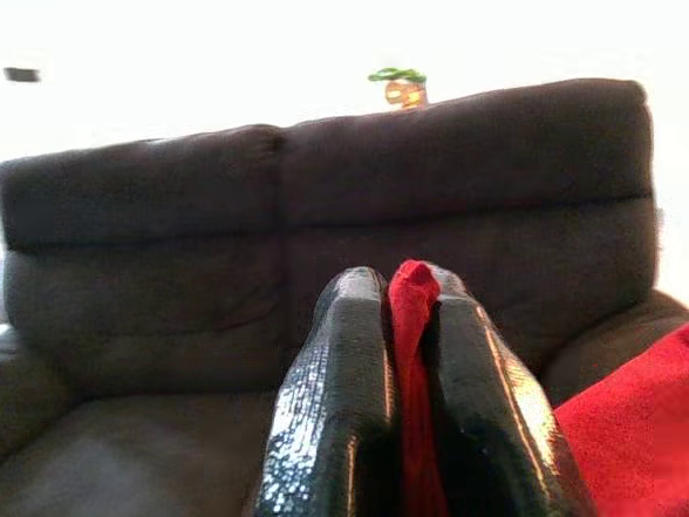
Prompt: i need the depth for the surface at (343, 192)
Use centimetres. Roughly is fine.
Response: Depth: 88 centimetres.

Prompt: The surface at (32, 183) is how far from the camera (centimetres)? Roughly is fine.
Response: It's roughly 98 centimetres from the lens.

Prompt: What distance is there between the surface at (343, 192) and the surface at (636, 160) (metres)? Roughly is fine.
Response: Roughly 0.53 metres.

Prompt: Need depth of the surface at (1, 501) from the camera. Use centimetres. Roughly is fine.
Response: I'd say 80 centimetres.

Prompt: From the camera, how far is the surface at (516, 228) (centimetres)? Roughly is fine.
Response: The surface at (516, 228) sits about 84 centimetres away.

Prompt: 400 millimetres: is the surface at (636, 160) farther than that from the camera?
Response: yes

